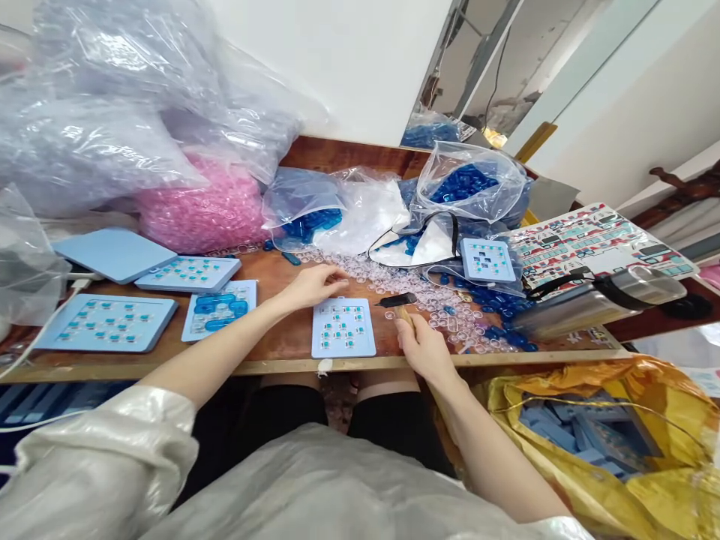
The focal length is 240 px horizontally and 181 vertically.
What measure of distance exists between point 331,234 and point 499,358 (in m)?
0.449

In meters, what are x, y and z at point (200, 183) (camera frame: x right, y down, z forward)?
(-0.255, -0.184, 0.372)

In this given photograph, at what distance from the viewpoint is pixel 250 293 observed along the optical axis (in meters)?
0.415

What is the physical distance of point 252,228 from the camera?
1.548 ft

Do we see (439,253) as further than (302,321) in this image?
Yes

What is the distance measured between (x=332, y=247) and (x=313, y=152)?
1.357 feet

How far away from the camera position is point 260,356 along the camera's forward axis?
0.360 metres

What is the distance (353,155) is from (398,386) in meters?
0.778

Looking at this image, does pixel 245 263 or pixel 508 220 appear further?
pixel 508 220

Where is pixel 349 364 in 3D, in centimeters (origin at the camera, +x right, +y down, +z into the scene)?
(-1.5, 18.9, 36.4)

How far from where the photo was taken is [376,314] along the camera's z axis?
1.462 feet

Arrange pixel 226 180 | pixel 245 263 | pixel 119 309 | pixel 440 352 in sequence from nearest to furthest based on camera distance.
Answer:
pixel 440 352 < pixel 119 309 < pixel 226 180 < pixel 245 263

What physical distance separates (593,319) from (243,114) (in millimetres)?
785

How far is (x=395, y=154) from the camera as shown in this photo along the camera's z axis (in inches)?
27.23

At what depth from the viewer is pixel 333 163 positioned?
698mm

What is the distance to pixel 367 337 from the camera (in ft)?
1.273

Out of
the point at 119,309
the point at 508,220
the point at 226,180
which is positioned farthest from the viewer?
the point at 508,220

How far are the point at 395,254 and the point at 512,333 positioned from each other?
1.027ft

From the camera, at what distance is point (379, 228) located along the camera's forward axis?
0.589 metres

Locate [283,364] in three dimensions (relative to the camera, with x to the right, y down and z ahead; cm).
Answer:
(-11.1, 18.1, 35.1)

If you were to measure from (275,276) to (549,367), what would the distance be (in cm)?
61.4

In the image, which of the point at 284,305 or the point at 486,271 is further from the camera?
the point at 486,271

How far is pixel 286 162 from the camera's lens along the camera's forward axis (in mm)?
671
